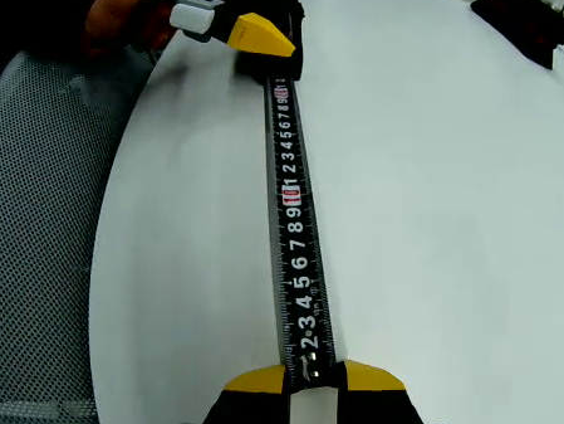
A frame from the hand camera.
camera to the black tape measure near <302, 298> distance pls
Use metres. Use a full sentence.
The distance from the camera to the black tape measure near <302, 298> is 0.116 m.
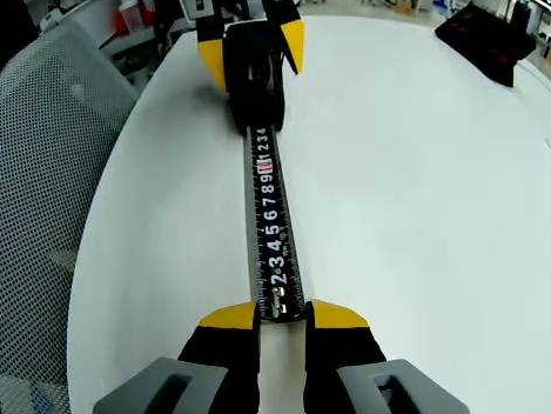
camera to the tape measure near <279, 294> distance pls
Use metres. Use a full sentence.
The distance from the camera to the tape measure near <279, 294> is 0.118 m.
